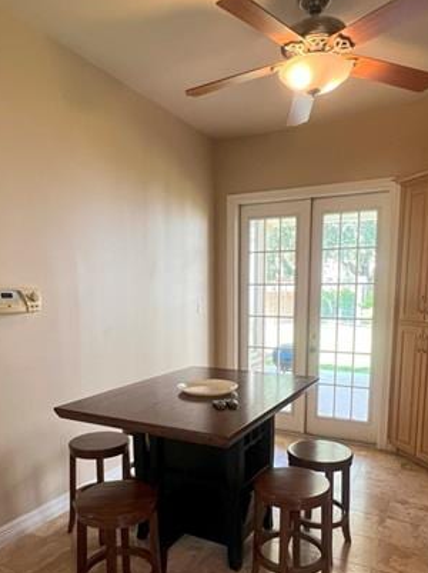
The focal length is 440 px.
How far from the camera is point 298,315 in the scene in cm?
412

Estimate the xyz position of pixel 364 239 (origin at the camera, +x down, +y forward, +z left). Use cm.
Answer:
(-37, 388, -130)

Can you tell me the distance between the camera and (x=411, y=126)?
3.69 meters

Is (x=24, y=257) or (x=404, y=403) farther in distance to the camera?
(x=404, y=403)

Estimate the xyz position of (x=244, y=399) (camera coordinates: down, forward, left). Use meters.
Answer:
(0.60, 2.19, -0.16)

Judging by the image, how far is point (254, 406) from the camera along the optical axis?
2049 mm

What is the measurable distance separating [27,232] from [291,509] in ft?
6.68

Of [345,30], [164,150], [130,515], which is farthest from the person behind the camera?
[164,150]

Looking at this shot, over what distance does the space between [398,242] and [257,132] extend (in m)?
1.65

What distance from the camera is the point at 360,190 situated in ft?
12.6

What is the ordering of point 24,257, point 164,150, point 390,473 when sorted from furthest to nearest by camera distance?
point 164,150 > point 390,473 > point 24,257

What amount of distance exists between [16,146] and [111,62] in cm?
94

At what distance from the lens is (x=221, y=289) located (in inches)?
176

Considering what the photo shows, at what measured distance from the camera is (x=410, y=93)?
3.54 meters

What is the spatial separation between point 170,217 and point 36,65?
4.79 ft

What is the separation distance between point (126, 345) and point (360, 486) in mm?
1992

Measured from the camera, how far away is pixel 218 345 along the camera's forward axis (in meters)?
4.47

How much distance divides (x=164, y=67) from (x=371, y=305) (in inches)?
94.6

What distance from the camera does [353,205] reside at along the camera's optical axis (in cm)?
393

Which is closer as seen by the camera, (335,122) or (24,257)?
(24,257)

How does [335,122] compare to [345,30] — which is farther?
[335,122]

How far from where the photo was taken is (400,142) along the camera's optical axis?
373cm

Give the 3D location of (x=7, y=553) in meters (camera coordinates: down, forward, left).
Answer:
(1.45, 2.18, 1.11)
